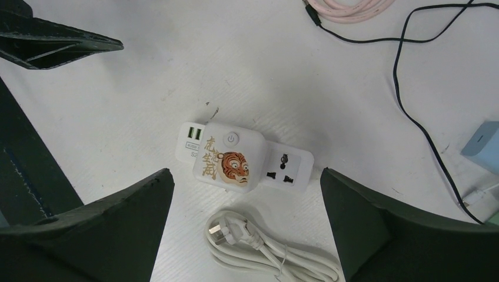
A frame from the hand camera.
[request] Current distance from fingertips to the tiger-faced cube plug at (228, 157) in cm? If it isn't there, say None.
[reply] 6.2
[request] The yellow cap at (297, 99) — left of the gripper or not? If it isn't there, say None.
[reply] None
